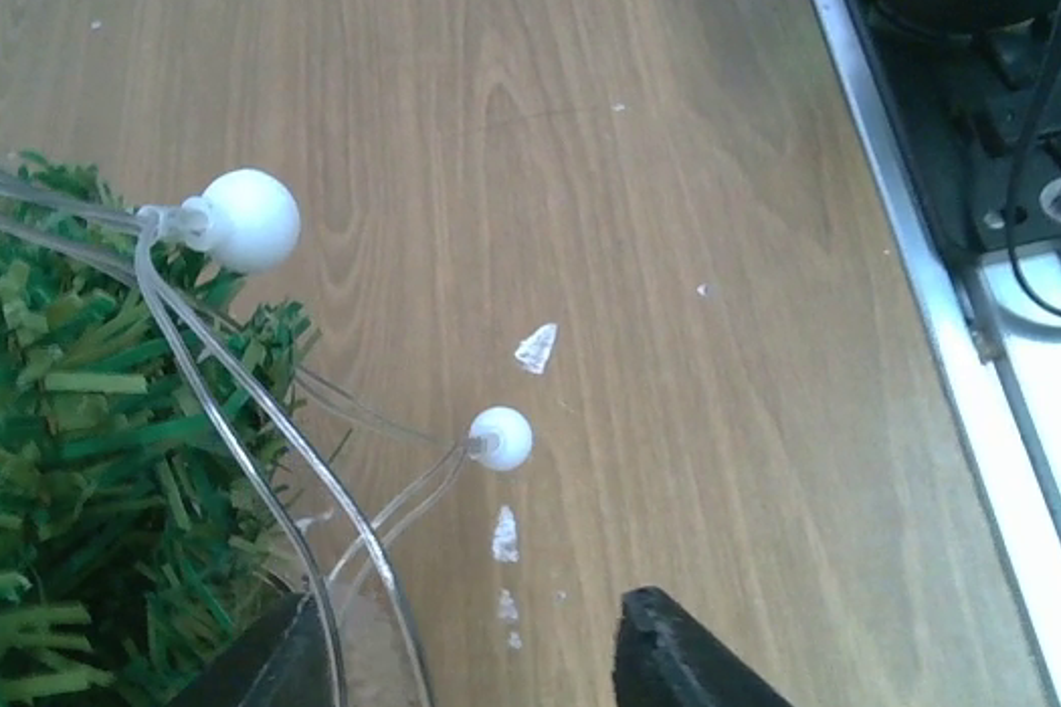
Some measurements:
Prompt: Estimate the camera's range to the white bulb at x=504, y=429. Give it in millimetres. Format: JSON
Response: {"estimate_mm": 273}

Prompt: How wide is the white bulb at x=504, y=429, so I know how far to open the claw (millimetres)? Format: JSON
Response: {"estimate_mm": 17}

